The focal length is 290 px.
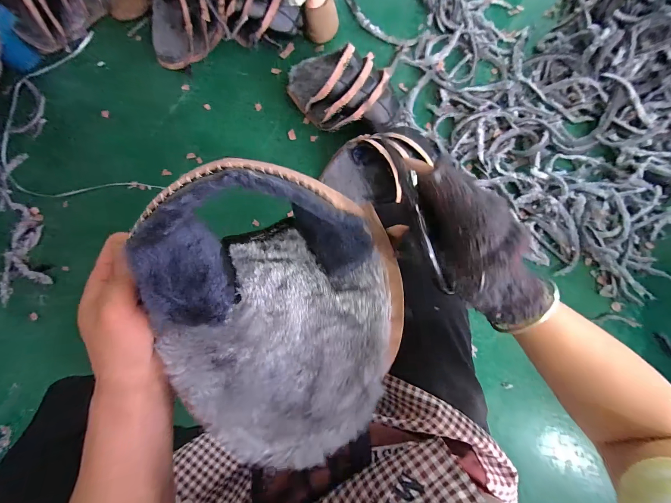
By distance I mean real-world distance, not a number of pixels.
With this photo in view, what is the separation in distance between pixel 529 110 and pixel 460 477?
904 mm

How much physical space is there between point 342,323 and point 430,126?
2.380 feet

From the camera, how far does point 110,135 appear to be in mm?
819

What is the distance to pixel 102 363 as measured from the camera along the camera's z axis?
0.628 ft

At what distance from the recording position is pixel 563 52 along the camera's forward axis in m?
0.789

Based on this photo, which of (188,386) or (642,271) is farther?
(642,271)

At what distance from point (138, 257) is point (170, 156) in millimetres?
737

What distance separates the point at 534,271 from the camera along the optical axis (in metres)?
0.748

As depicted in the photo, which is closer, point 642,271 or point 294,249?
point 294,249

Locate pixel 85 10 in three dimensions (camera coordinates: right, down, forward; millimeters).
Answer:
(-718, -692, 832)

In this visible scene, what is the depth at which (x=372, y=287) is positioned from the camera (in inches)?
10.46

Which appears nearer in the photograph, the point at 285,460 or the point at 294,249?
the point at 285,460

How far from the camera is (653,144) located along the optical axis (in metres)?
0.772

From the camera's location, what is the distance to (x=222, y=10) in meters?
0.757

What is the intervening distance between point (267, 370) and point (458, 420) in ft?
0.748

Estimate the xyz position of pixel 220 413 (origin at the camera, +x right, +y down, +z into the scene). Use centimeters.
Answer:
(-8.9, 12.4, 22.3)

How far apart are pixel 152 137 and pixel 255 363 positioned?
838mm

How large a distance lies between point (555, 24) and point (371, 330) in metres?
1.096

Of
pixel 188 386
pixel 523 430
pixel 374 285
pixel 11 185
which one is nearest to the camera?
pixel 188 386

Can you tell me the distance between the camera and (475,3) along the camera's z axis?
86.1cm

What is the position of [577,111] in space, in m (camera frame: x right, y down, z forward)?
(0.655, -0.379, 0.789)

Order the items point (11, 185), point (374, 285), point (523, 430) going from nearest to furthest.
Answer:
point (374, 285)
point (523, 430)
point (11, 185)

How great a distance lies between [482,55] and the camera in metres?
0.836
